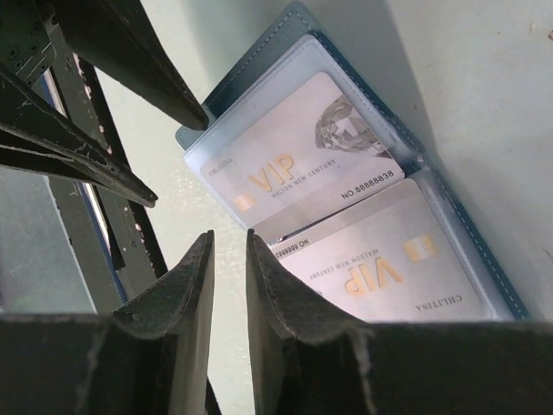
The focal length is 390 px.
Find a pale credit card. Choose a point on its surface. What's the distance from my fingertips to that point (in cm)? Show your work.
Where the fingertips would meet: pixel (229, 241), depth ~ 14.9 cm
Pale credit card: pixel (306, 164), depth ~ 17.0 cm
Ahead = object depth - fingertip depth = 17.0 - 14.9 = 2.1 cm
Right of the fingertips ~ 3.3 cm
Down from the fingertips ~ -3.1 cm
Distance = sqrt(ahead**2 + right**2 + down**2) = sqrt(2.1**2 + 3.3**2 + (-3.1)**2) = 5.0 cm
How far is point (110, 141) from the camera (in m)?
0.30
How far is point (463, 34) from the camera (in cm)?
13.8
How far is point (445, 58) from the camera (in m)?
0.14
